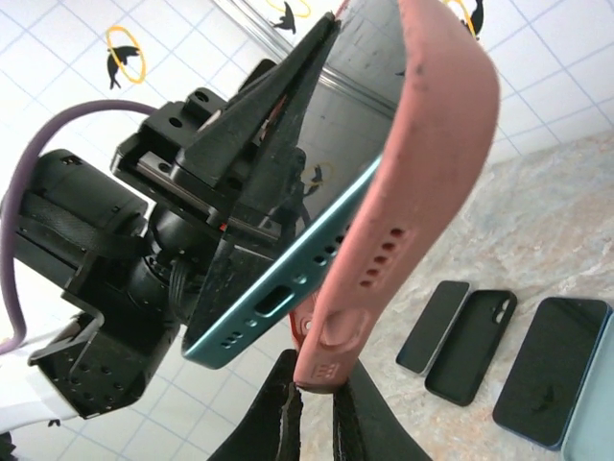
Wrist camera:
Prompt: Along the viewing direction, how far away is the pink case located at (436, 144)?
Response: 4.2 cm

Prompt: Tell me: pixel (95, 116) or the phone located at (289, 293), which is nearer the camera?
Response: the phone located at (289, 293)

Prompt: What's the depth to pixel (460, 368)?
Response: 44.3 cm

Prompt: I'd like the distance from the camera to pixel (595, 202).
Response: 45.4 cm

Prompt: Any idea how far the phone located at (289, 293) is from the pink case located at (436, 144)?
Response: 4.4 cm

